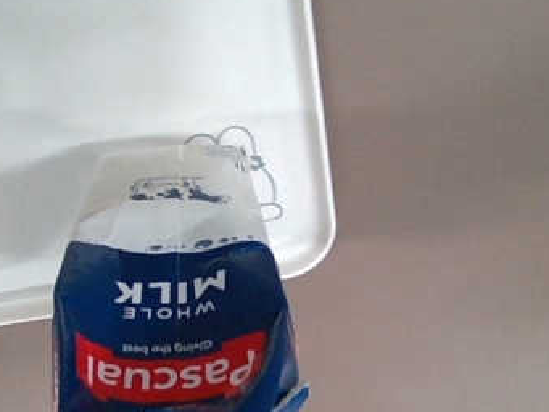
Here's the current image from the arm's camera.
Given 20 cm, is the surface at (4, 230) nearer the camera than that?

No

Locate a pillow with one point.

Not in frame

